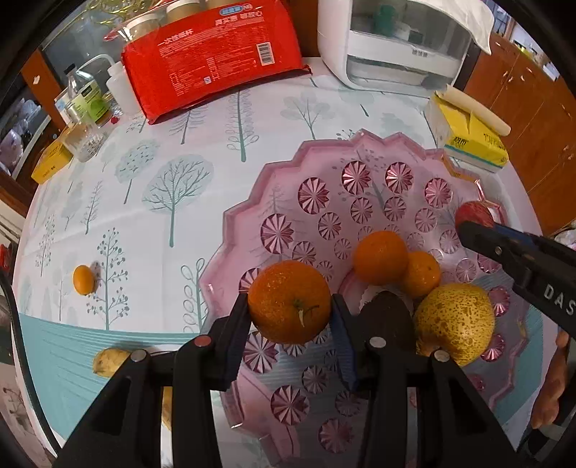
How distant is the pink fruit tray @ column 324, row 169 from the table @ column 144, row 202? 0.217 m
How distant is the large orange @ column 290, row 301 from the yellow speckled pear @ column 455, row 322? 0.110 m
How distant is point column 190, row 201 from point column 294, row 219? 0.131 m
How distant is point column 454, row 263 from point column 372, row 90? 0.312 m
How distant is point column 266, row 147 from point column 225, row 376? 0.247 m
